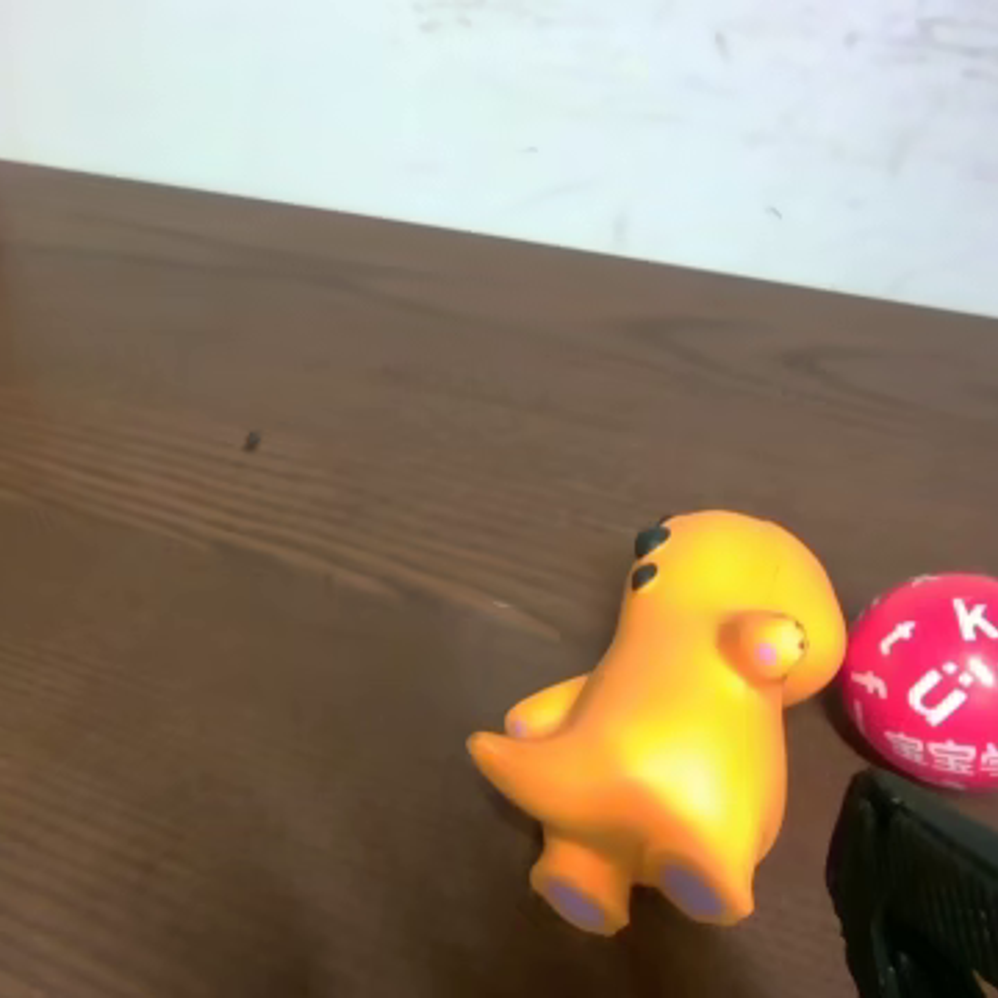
<question>Should a gripper that must stay clear of the orange dinosaur @ column 638, row 758 avoid moving right from the red ball @ column 966, row 683, as seen by the camera?</question>
<answer>No.</answer>
<question>Starting at the orange dinosaur @ column 638, row 758 in the picture, which direction, left or right, leads horizontally to the red ball @ column 966, row 683?</question>
<answer>Right.</answer>
